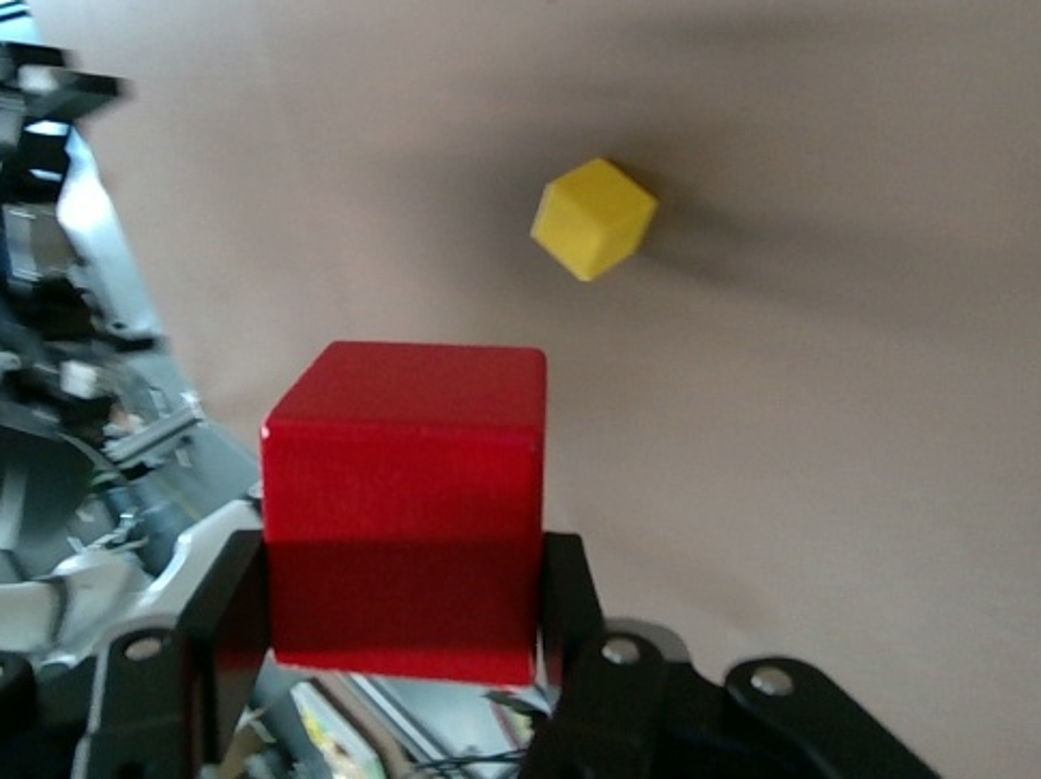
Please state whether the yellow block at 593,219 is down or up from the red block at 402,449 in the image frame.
up

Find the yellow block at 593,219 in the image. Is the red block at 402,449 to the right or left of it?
left

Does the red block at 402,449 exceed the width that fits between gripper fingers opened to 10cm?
no

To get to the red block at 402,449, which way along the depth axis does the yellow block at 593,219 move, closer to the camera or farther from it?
closer

